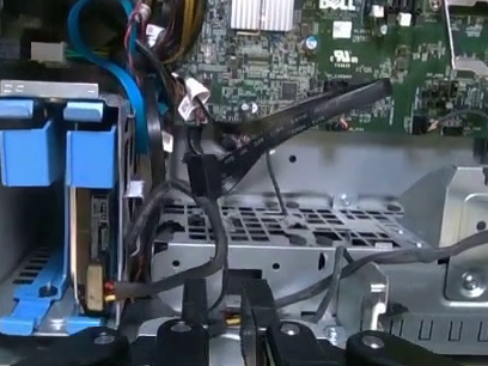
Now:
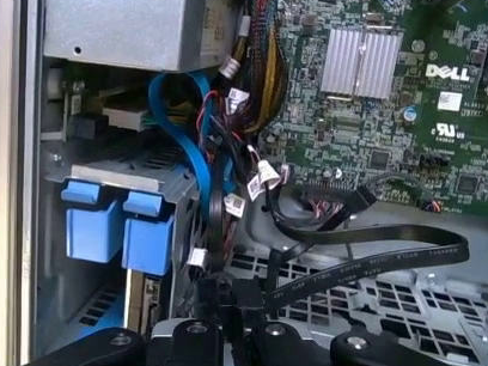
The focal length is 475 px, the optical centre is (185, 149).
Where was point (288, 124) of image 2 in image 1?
[203, 65]
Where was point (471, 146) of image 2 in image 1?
[364, 69]
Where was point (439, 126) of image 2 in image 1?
[336, 53]
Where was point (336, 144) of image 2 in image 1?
[249, 79]
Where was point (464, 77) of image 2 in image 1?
[351, 6]
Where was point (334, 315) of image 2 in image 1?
[271, 234]
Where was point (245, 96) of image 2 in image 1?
[163, 29]
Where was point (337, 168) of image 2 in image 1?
[253, 102]
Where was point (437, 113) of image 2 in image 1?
[333, 41]
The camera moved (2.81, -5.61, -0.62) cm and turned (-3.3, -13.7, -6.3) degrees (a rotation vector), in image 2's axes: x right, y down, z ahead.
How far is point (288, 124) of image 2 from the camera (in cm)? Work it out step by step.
In image 1: (203, 65)
Lens distortion: small
Corrected for the turn = (203, 65) rotated by (3.3, 13.7, 6.3) degrees = (332, 41)
Shift in y = 41 - 124 = -83 px
Pixels from centre = 41 - 149 = -108 px
Depth = (focal length × move down - pixels from centre × move ahead) / shift = (475 × (-5.61) - (-108) × (-0.62)) / (-83) = (-2664.75 - 66.96) / (-83) = -2731.71 / (-83) = 32.9 cm
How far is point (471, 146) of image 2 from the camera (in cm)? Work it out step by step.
In image 1: (364, 69)
Lens distortion: small
Corrected for the turn = (364, 69) rotated by (3.3, 13.7, 6.3) degrees = (524, 58)
Shift in y = 58 - 146 = -88 px
Pixels from centre = 58 - 149 = -91 px
Depth = (focal length × move down - pixels from centre × move ahead) / shift = (475 × (-5.61) - (-91) × (-0.62)) / (-88) = (-2664.75 - 56.42) / (-88) = -2721.17 / (-88) = 30.9 cm
